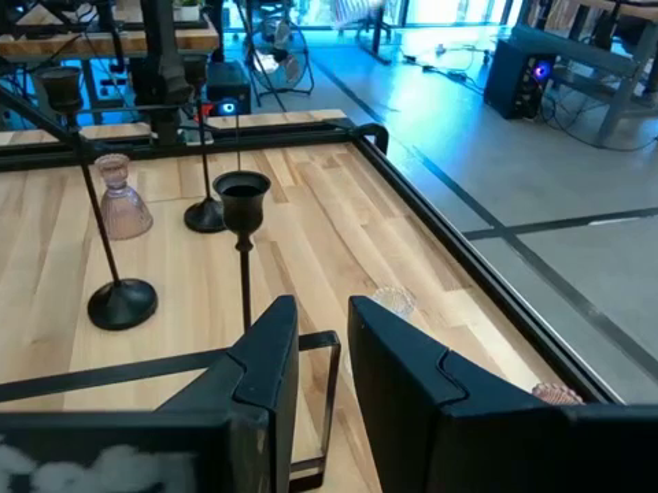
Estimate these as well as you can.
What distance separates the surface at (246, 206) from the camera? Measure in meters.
0.246 meters.
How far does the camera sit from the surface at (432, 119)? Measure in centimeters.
357.9 centimeters.
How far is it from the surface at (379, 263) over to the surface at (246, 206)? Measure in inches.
15.1 inches.
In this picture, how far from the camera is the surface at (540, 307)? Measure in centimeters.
191.9 centimeters.
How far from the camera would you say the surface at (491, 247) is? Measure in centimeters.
224.6 centimeters.
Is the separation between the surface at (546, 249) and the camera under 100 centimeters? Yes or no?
No.
